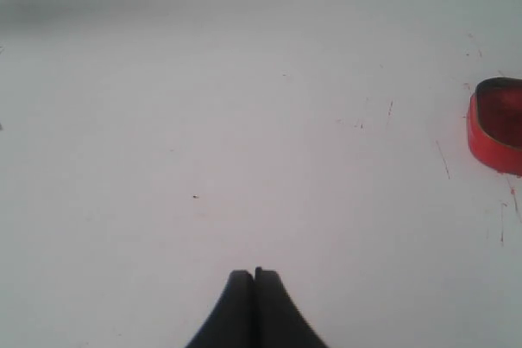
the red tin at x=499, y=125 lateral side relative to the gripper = Right
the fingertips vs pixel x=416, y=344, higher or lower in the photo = Higher
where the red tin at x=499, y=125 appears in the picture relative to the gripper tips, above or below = Above
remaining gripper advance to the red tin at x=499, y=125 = 22 centimeters
